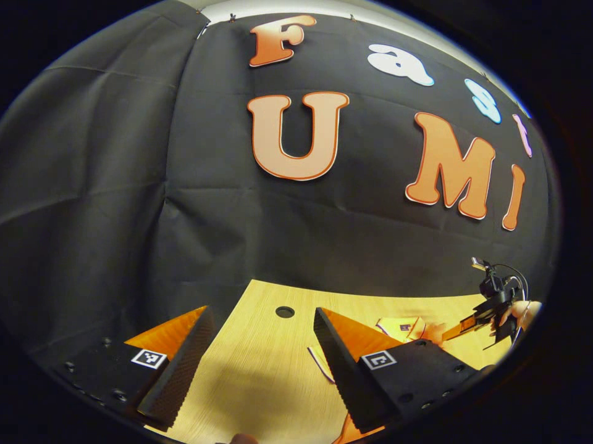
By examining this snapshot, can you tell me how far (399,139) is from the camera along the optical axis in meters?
0.464

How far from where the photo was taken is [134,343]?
0.196 feet

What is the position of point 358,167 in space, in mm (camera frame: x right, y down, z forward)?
(181, -175, 527)

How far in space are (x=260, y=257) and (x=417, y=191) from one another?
1.914ft

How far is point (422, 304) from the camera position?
581mm

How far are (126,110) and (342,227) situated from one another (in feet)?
2.539

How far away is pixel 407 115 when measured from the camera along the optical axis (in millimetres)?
436

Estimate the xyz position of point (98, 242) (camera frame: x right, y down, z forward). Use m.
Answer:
(-0.489, 0.055, 0.302)

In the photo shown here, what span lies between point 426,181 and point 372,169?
0.578 feet

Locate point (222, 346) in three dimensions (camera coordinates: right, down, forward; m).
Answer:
(-0.163, 0.338, 0.356)

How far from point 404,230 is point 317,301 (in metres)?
0.376

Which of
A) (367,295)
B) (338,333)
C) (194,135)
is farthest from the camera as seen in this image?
(367,295)

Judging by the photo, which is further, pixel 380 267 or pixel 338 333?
pixel 380 267

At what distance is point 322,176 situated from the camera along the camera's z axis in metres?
0.565

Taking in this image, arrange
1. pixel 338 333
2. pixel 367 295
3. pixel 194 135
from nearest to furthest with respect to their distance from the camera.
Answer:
pixel 338 333, pixel 194 135, pixel 367 295

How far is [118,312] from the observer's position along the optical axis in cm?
34.1

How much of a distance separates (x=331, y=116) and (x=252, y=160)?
30.6 cm

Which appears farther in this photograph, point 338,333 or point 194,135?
point 194,135

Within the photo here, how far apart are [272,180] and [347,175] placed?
0.769 feet

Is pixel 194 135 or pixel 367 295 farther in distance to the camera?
pixel 367 295

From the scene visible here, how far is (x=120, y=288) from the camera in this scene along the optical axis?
37.0 cm

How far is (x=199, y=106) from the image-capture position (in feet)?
1.616

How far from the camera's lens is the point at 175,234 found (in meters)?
0.573
